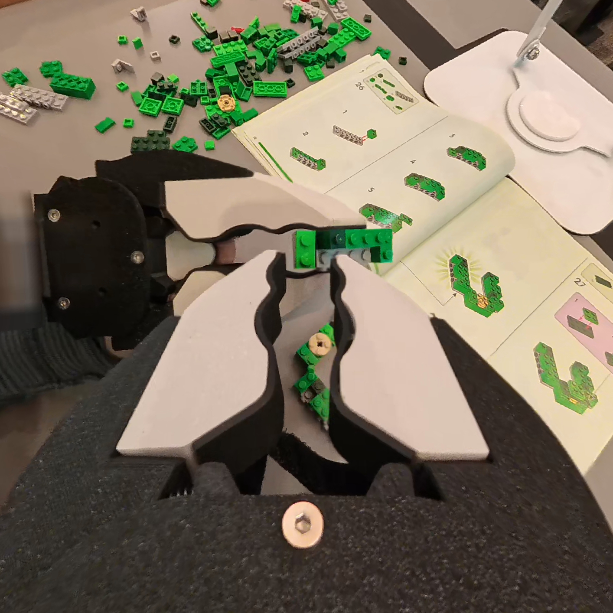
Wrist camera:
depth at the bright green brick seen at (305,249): 5.8 in
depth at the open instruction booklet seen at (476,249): 11.7 in
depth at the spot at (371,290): 4.1 in
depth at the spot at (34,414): 9.5 in
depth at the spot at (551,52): 14.6 in
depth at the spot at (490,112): 13.4 in
